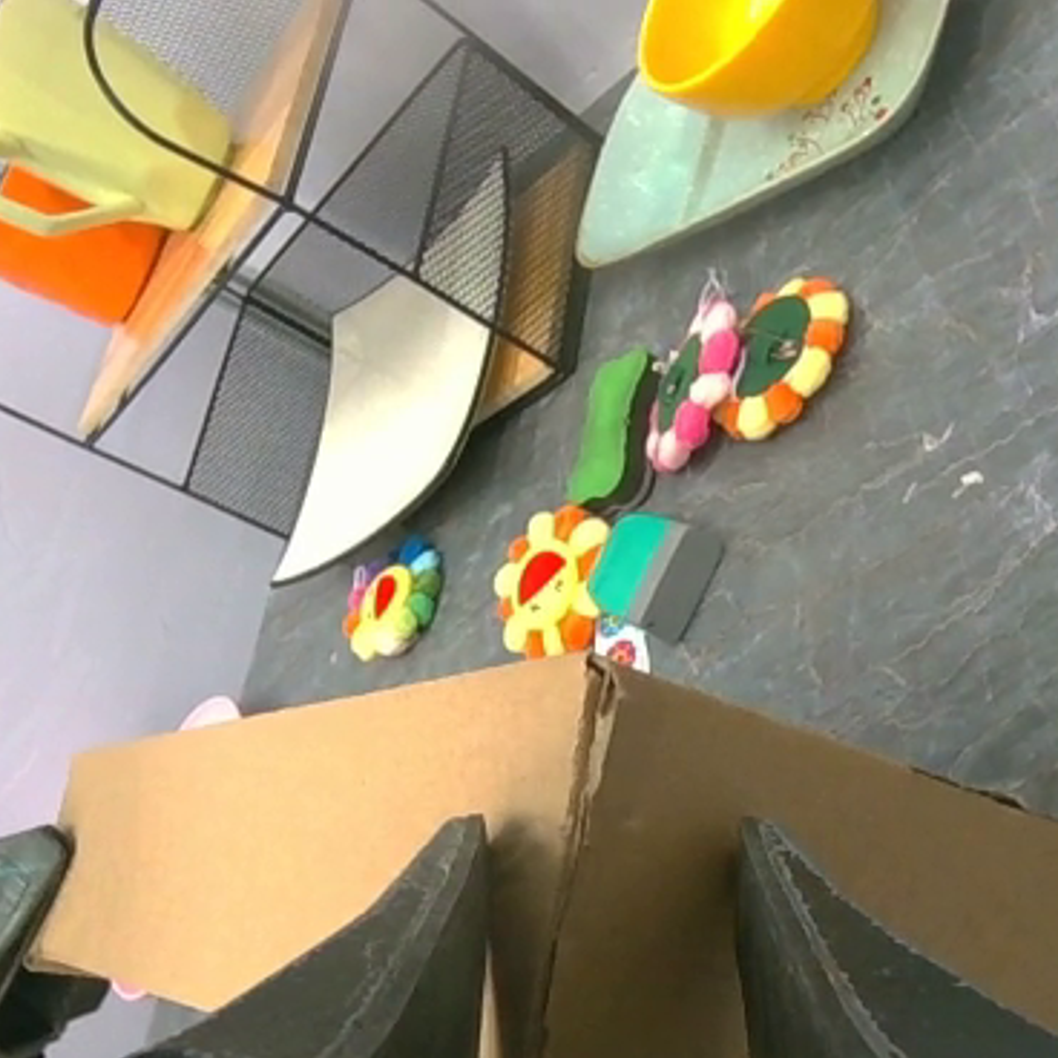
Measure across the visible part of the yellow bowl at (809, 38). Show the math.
Physical span ≈ 9.4 cm
Edge pixels: (639, 56), (863, 56)
Span in pixels = 863 − 639 = 224 px
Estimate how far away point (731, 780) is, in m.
0.147
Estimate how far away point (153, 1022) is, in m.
0.731
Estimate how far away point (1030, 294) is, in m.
0.352
